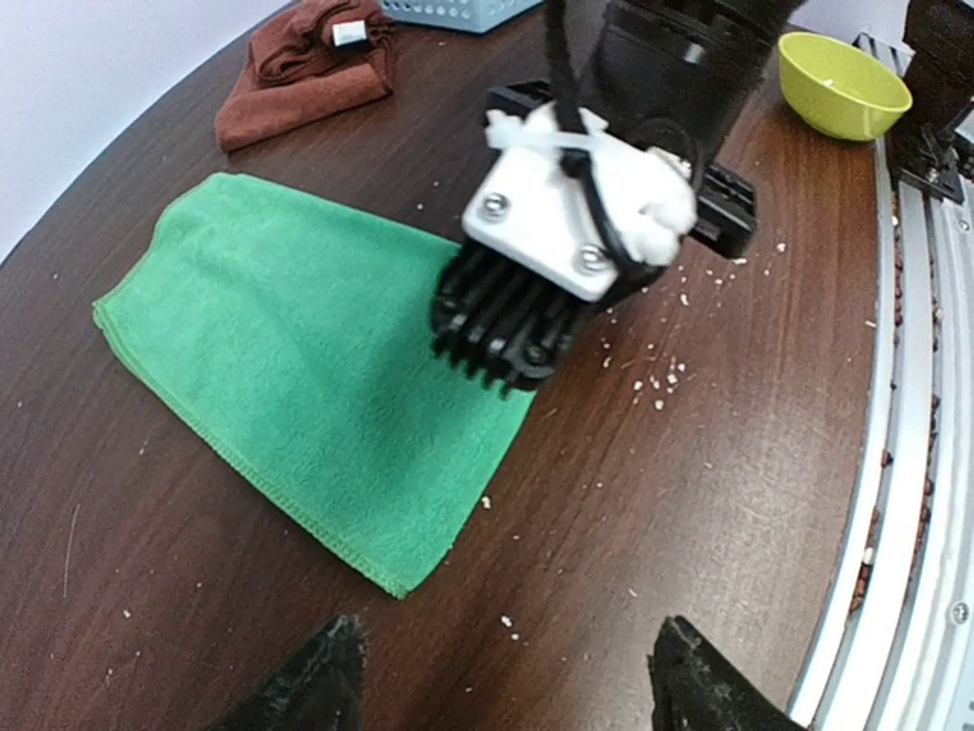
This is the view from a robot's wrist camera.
**To push the green towel located at (271, 312) off the nearer of the photo's left and right edges, which side of it do I poke, left or right?**
right

**One statement says the rust-brown towel located at (299, 79) is right of the image centre; another says it is left. Which should be rejected, the first or the second?**
the first

